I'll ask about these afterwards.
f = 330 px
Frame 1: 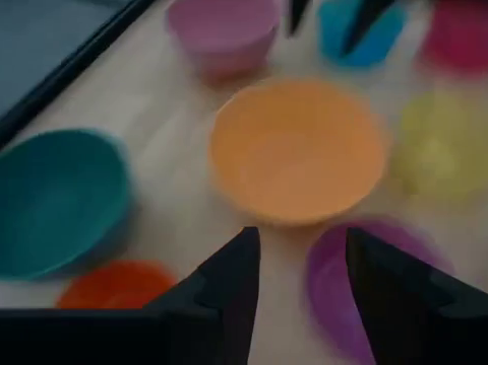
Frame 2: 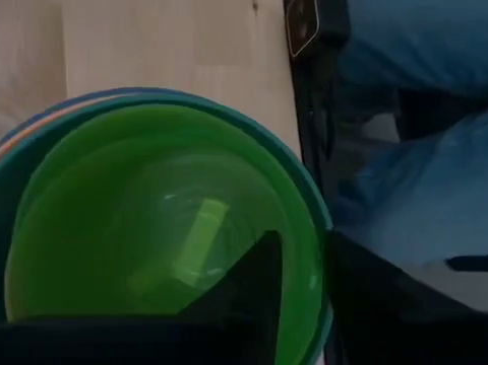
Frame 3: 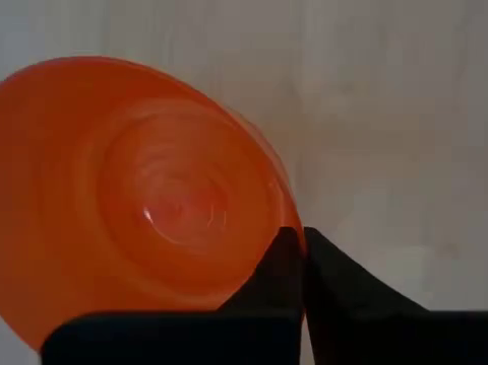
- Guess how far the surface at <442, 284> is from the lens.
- about 0.205 m
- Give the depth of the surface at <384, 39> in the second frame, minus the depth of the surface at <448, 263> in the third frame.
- 0.277 m
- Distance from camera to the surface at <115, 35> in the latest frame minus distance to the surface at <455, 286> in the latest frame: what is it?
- about -0.028 m
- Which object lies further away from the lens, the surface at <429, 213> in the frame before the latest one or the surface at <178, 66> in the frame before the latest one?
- the surface at <429, 213> in the frame before the latest one
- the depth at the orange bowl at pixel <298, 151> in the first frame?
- about 0.377 m
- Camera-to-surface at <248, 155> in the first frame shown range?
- about 0.373 m
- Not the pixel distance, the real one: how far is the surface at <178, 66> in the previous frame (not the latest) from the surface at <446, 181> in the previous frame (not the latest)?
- about 0.372 m
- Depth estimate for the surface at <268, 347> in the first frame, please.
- about 0.275 m
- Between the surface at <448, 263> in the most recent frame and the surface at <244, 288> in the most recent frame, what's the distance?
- about 0.189 m
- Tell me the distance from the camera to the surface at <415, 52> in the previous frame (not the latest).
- about 0.477 m
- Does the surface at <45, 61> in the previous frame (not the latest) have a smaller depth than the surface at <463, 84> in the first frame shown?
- yes
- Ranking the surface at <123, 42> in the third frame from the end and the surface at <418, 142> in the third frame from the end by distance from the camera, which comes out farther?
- the surface at <123, 42> in the third frame from the end
